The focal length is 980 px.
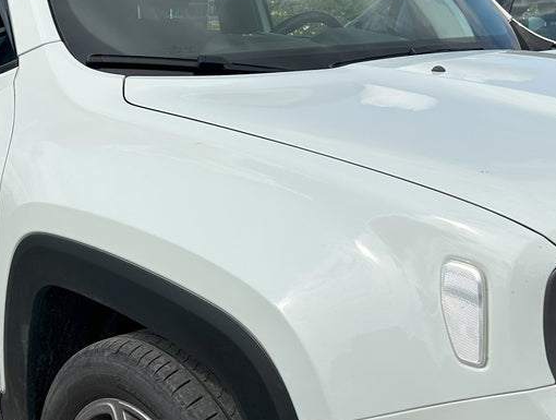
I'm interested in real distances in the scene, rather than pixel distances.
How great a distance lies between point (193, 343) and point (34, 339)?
2.18ft

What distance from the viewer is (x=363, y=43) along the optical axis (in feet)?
8.90

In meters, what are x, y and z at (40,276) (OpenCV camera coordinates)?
(-0.52, 0.15, 2.12)

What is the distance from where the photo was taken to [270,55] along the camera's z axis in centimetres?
248

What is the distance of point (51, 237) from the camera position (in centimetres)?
206

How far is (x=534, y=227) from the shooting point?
1.48 meters

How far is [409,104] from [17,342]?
1.06m

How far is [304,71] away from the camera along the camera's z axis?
240cm

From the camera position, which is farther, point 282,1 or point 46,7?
point 282,1

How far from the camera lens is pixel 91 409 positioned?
6.77 feet

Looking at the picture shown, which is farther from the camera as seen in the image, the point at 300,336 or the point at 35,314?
the point at 35,314

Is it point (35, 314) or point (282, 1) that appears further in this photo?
point (282, 1)

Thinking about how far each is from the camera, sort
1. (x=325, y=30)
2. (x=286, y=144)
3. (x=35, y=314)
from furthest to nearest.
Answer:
(x=325, y=30) > (x=35, y=314) > (x=286, y=144)

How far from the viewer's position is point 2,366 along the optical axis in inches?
94.5

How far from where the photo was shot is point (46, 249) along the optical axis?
209cm

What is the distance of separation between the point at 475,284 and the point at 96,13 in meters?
1.35

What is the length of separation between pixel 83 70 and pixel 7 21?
0.37 meters

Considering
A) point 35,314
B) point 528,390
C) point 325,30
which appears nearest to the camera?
point 528,390

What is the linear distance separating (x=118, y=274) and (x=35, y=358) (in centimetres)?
52

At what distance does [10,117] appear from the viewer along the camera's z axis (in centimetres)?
234

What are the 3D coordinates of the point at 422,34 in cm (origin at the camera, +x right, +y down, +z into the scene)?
(42, -51, 289)

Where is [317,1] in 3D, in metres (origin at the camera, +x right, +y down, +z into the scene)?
(0.12, -0.62, 2.94)

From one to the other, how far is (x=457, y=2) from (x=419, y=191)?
5.76 feet
